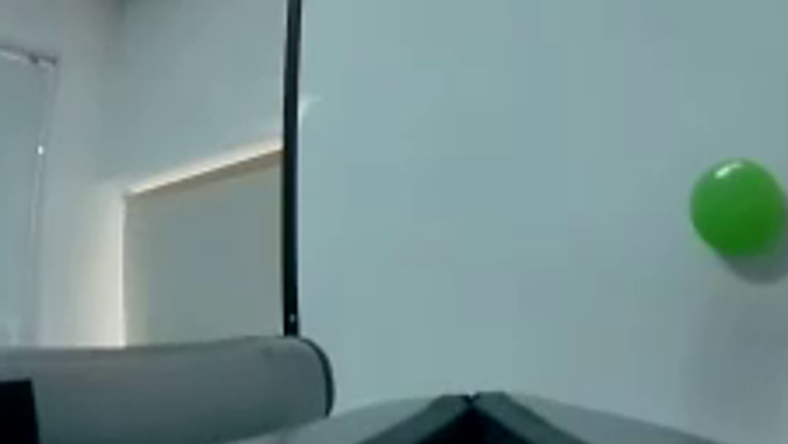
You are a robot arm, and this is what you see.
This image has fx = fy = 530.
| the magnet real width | 2.9 cm. |
